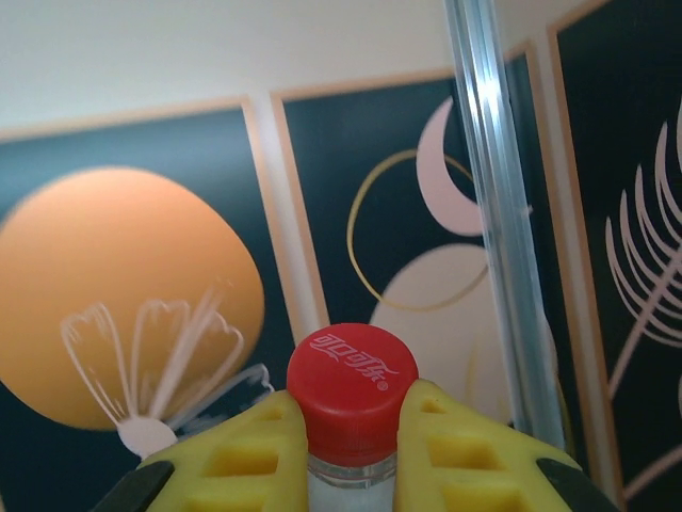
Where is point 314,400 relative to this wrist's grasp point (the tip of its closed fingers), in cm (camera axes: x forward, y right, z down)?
(-0.8, -0.7, -0.6)

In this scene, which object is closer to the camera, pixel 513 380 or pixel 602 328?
pixel 602 328

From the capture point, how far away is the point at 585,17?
1.186 feet

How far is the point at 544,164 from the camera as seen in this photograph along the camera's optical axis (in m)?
0.445

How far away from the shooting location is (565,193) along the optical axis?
1.406 ft

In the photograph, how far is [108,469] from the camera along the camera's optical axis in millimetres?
425

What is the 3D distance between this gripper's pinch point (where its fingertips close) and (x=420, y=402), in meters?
0.019

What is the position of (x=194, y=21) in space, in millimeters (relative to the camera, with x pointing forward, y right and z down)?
(421, -147, -240)

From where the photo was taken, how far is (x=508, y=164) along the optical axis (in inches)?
18.90

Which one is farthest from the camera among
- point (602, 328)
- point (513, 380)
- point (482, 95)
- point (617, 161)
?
point (513, 380)

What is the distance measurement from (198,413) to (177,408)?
0.023 m

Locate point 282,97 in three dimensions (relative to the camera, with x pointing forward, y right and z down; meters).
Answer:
(0.447, -0.061, -0.173)

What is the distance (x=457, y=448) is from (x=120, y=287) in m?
0.421

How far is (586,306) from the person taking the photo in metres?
0.436

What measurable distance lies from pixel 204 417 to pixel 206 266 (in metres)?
0.161

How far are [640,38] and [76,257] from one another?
0.525 m

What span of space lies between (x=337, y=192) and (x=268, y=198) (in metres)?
0.077

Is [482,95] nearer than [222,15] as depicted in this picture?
No

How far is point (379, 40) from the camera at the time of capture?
1.542 feet

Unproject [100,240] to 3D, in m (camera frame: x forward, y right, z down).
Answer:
(0.410, -0.235, -0.020)

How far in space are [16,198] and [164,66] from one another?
0.617 feet

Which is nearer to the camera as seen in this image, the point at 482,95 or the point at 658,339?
the point at 658,339

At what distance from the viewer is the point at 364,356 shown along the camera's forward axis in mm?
95

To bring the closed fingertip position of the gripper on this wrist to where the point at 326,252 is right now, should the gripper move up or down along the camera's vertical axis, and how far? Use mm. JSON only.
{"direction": "up", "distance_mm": 43}

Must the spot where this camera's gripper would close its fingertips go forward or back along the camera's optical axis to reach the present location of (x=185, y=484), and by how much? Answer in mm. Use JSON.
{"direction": "back", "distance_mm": 35}

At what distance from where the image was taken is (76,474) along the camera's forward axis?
1.369 feet

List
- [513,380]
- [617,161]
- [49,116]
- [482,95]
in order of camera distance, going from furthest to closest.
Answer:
[513,380] > [482,95] > [49,116] > [617,161]
